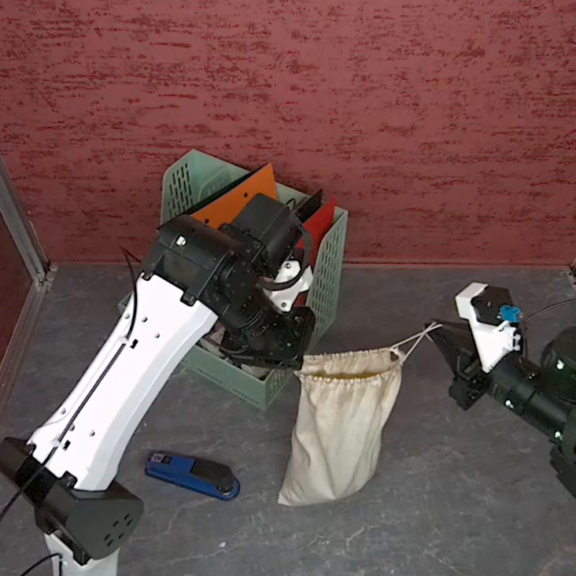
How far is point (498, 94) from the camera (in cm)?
96.1
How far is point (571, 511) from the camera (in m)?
0.906
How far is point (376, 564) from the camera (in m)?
0.846
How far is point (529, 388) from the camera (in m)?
0.594
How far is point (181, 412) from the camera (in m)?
1.011
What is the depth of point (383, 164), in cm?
106.8
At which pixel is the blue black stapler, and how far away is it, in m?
(219, 480), 0.889 m
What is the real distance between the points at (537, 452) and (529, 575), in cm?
21.0
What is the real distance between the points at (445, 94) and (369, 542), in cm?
73.9
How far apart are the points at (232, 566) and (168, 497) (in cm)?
15.1
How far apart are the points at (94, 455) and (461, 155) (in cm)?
86.8
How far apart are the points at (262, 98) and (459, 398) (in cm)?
61.3
